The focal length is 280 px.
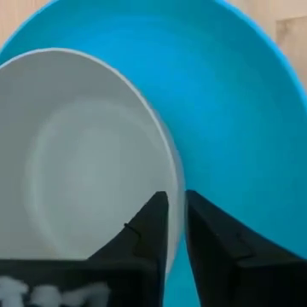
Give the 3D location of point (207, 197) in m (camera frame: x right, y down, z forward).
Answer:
(0.034, 0.028, 0.176)

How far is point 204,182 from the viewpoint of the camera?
17.7cm

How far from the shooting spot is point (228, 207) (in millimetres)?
169

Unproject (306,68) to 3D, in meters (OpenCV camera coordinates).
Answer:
(0.090, -0.050, 0.164)

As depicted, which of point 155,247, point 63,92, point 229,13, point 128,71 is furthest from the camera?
point 128,71

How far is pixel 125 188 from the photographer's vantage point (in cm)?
18.1

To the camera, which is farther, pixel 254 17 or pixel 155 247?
pixel 254 17

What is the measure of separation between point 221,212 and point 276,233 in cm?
8.4

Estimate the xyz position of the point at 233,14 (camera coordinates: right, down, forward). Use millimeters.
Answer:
(41, -72, 143)

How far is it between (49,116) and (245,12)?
5.64 inches

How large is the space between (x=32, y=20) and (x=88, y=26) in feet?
0.125

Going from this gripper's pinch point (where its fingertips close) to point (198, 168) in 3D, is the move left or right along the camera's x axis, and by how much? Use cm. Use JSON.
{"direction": "right", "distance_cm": 2.1}

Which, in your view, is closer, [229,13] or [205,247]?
[205,247]

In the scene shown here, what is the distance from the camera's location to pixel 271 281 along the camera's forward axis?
4.4cm

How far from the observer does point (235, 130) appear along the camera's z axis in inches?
6.44

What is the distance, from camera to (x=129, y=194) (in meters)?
0.180

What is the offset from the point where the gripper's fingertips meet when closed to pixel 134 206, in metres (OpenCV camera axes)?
(-0.021, 0.015, 0.069)

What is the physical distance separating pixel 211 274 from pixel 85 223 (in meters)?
0.137

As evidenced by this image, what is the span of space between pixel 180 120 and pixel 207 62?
0.128 ft

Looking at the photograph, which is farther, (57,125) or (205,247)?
(57,125)

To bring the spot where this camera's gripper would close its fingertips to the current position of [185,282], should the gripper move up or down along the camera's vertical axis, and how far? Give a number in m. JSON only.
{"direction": "down", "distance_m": 0.064}

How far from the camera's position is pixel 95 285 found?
0.035m

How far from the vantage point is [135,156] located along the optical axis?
17.7 cm

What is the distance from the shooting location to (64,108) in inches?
7.02

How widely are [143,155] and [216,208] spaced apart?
0.303 feet

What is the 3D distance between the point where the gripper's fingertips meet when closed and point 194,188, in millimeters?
73

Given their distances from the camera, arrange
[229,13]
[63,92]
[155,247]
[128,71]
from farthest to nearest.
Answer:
[128,71], [63,92], [229,13], [155,247]
